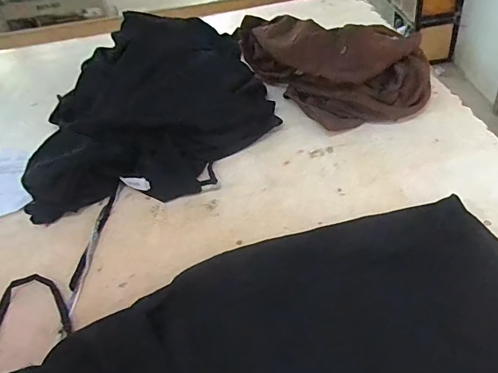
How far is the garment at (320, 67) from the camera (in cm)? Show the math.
Opposite edges: (243, 58), (431, 78)
Real span ≈ 36.6 cm
Apparent span = √((431 − 243)² + (78 − 58)²) = 189 px
Focal length ≈ 410 px
Distance from the camera = focal length × real span ÷ apparent span = 410 × 36.6 ÷ 189 = 79.4 cm
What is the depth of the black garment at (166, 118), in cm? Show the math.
Opposite edges: (49, 117), (281, 118)
Real span ≈ 40.9 cm
Apparent span = √((281 − 49)² + (118 − 117)²) = 232 px
Distance from the camera = focal length × real span ÷ apparent span = 410 × 40.9 ÷ 232 = 72.3 cm
